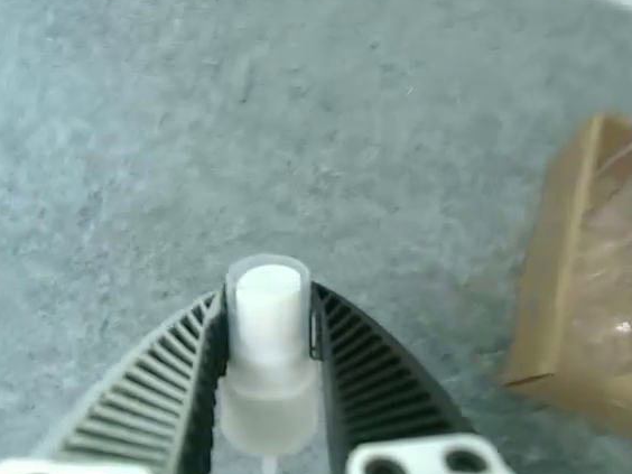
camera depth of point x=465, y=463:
80mm
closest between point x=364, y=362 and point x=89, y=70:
point x=364, y=362
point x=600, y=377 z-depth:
276mm
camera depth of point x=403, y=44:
371mm
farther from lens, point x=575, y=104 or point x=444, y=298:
point x=575, y=104
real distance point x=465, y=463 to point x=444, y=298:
217mm
